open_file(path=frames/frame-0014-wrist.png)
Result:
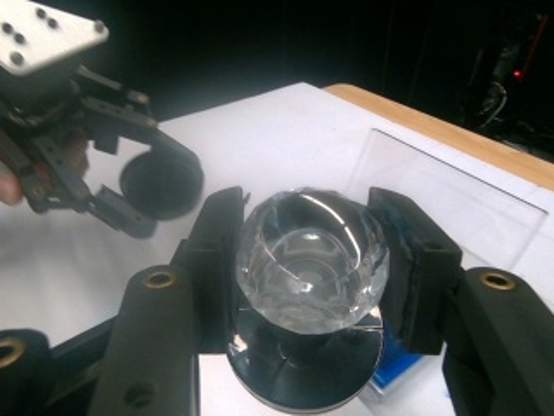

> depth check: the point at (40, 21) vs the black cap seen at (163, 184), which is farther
The black cap seen at (163, 184)
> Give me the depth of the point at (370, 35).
141.1 cm
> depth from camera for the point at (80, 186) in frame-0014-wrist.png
22.3 cm
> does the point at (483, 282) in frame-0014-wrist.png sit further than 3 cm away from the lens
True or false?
True
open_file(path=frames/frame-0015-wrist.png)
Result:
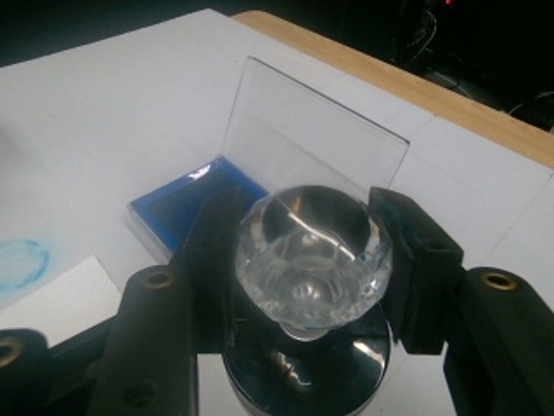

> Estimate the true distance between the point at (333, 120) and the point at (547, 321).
19.3 cm
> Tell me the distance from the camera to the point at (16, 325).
22.0 cm
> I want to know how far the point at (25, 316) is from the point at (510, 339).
25.6 cm
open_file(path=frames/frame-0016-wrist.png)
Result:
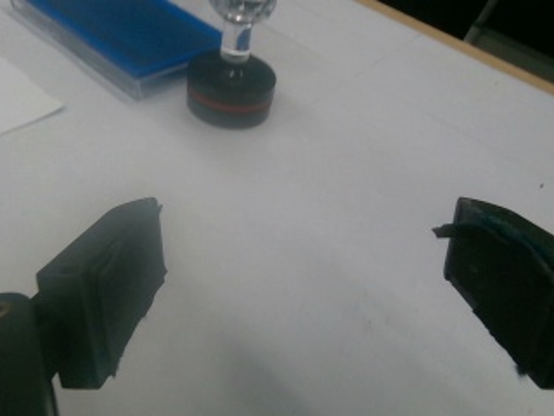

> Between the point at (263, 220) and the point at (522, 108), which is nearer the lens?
The point at (263, 220)
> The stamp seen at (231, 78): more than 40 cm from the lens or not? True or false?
False
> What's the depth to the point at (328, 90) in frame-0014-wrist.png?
66.3 cm
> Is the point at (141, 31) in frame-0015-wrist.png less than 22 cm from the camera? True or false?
False
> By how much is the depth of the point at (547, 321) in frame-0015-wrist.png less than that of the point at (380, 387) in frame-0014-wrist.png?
15.5 cm
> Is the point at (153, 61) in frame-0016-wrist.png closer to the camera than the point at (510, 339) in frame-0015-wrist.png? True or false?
False
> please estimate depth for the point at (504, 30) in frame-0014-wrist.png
163.4 cm
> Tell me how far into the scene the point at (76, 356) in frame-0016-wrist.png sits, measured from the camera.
6.6 cm
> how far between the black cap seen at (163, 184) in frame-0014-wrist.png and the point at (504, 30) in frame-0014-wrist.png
191.1 cm
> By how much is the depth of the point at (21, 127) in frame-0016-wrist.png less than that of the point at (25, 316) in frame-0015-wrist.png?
3.6 cm
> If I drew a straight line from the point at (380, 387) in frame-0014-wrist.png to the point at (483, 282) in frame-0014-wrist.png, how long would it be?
17.2 cm
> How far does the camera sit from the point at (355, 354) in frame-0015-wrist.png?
9.0 cm
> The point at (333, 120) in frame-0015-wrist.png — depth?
23.9 cm
